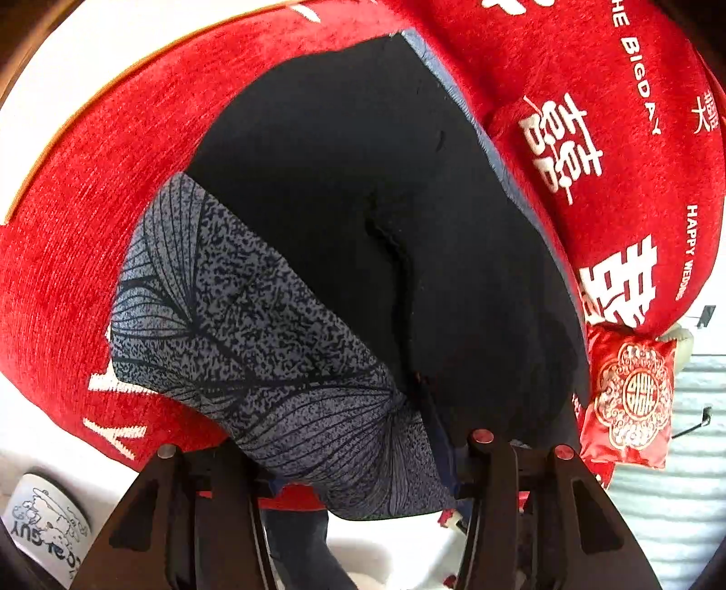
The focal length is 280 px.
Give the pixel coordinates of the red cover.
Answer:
(77, 236)

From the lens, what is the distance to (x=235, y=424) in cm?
6.5

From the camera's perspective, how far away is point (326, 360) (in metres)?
0.077

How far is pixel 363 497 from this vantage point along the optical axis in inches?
3.54

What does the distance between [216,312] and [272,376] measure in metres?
0.022

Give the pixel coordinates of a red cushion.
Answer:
(635,150)

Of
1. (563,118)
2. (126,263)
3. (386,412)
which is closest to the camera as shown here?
(126,263)

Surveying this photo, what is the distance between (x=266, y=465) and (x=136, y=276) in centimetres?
6.7

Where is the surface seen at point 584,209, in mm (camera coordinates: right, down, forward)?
(385, -175, 364)

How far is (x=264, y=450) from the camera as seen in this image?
68 mm

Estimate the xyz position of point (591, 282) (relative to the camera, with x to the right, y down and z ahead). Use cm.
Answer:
(51.0, -5.9, 48.6)

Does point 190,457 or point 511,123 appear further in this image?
point 511,123

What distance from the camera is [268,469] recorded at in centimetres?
7.0

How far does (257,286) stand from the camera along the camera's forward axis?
7.0cm

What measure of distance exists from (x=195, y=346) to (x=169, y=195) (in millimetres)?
46

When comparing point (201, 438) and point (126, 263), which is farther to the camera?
point (201, 438)

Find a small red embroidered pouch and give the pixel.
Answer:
(631, 400)

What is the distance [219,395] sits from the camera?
0.211ft

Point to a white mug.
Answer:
(41, 527)

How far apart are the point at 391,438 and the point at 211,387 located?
2.64 inches

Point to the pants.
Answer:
(354, 236)

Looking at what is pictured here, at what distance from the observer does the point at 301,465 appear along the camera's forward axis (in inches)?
2.85
